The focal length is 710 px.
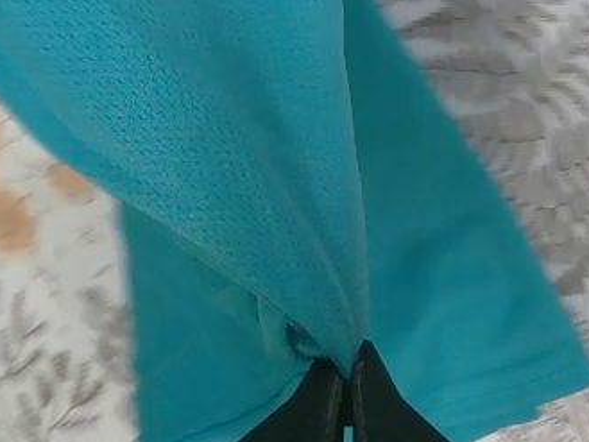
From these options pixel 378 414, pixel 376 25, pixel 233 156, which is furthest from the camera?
pixel 376 25

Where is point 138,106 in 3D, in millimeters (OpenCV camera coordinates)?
(-32, -23, 149)

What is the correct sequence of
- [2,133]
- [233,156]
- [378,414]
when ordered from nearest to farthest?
[378,414] → [233,156] → [2,133]

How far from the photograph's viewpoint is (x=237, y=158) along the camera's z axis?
145mm

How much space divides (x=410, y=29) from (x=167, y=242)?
0.12m

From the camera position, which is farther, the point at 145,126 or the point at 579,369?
the point at 579,369

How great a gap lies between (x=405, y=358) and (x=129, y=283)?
0.12 m

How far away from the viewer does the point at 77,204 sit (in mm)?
289

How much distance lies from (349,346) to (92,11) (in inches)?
3.49

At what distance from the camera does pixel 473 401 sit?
25.9 cm

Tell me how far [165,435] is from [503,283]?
0.523ft

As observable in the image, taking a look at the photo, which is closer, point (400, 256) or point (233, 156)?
point (233, 156)

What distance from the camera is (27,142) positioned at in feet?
0.94

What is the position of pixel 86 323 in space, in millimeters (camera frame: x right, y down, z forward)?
(-87, 43, 303)

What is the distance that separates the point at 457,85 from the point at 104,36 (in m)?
0.13

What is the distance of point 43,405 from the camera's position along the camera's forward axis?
32.1cm

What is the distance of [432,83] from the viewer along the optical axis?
0.24 meters

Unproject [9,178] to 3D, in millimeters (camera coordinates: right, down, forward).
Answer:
(-114, -17, 293)

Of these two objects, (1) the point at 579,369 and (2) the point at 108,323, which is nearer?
(1) the point at 579,369

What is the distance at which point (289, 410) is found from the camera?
10.1cm

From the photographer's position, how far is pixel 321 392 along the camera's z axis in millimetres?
108

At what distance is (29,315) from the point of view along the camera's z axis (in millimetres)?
309

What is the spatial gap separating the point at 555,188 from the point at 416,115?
56mm
